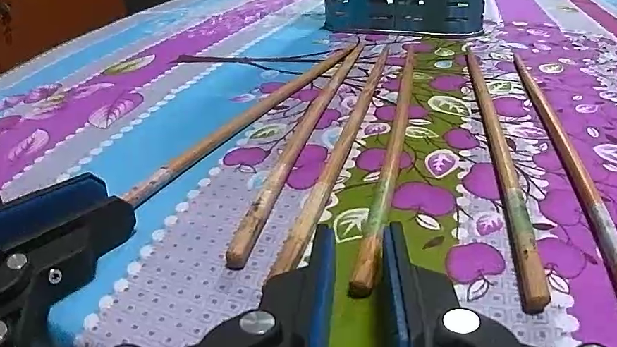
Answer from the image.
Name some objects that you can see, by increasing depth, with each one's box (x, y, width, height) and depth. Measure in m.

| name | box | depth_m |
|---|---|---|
| wooden chopstick | [466, 49, 85, 265] | 0.107 |
| wooden chopstick | [349, 50, 66, 248] | 0.115 |
| wooden chopstick | [269, 46, 120, 232] | 0.126 |
| wooden chopstick | [226, 43, 138, 226] | 0.128 |
| wooden chopstick | [122, 44, 235, 164] | 0.154 |

